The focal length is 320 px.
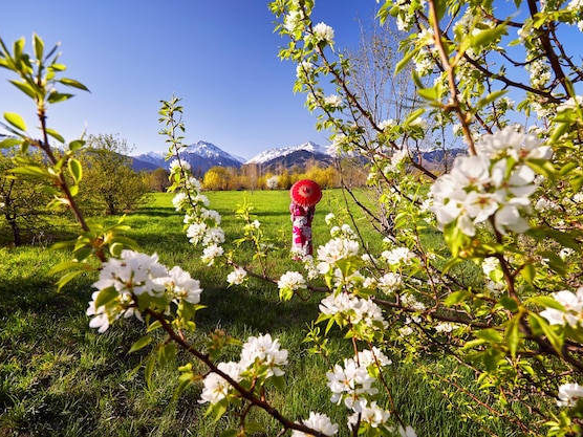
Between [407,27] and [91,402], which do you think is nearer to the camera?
[407,27]

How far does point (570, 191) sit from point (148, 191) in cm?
1526

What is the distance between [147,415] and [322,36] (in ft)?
10.4

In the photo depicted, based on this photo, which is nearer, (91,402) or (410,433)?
(410,433)

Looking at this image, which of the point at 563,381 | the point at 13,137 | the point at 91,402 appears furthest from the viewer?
the point at 91,402

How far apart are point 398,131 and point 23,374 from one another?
3.71 m

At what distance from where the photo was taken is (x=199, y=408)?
2.60 metres

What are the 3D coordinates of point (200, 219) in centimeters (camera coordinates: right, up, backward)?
(-75, -1, -262)

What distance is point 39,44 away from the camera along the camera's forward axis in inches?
29.4

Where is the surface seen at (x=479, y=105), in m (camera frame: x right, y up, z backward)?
(0.44, 0.27, -0.74)

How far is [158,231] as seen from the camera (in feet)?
30.2

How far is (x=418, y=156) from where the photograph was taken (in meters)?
2.60

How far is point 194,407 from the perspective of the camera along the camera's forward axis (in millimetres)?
2624

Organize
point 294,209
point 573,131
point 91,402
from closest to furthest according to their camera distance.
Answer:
1. point 573,131
2. point 91,402
3. point 294,209

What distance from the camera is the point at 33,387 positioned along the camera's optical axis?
2.66 meters

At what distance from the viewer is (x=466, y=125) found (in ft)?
2.42

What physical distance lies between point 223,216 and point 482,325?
1179 cm

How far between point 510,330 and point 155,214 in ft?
45.7

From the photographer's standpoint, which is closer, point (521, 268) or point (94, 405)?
point (521, 268)

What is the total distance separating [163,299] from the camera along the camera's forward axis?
81 centimetres

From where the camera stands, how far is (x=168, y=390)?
2.70 metres

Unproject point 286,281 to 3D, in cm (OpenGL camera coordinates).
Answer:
(-3, -38, -192)

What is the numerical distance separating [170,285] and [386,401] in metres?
2.32
